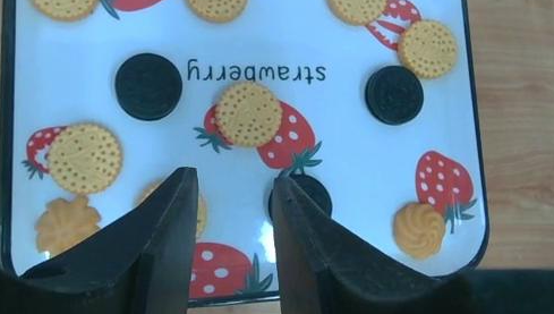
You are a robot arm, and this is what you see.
**How far is the point at (x=119, y=271) to the point at (x=173, y=125)? Report lengths in cm. Leave out the unit.**
27.8

**Of the two, the point at (x=94, y=271) and the strawberry tray at (x=286, y=2), which one is farther back?**
strawberry tray at (x=286, y=2)

**70 centimetres — is the point at (x=326, y=71) closer than that to the camera?**
yes

**the camera and the point at (x=119, y=271) less than 4.3 centimetres apart?**
no

**If you measured straight from the strawberry tray at (x=286, y=2) to the point at (x=69, y=206) with a ruler, what would you get? Report lengths in cm. Leave out the unit.**
21.9

**At what distance from the camera does the point at (x=151, y=153) appear? Report lengths in cm. Leave out the unit.**
33.7

